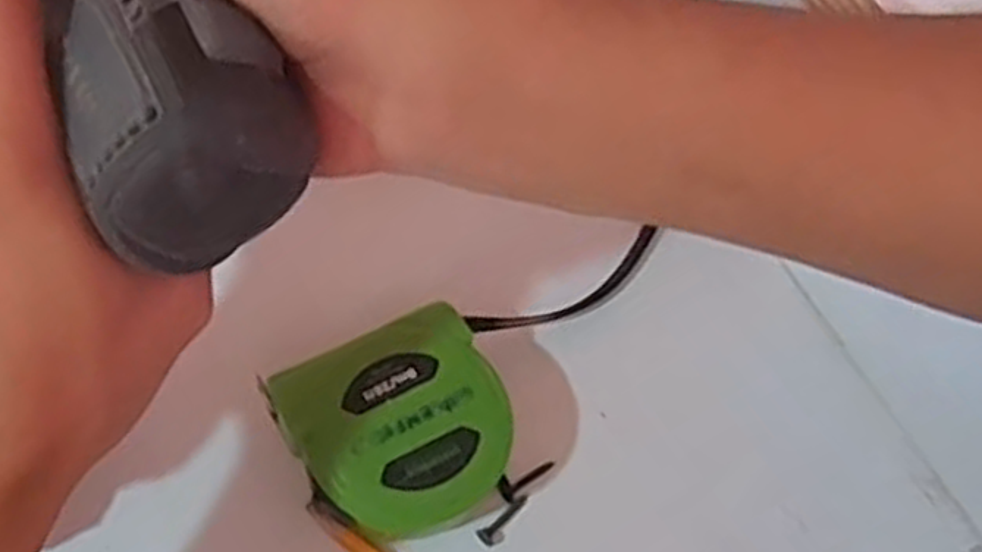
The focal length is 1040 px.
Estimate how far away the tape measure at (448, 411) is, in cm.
37.2
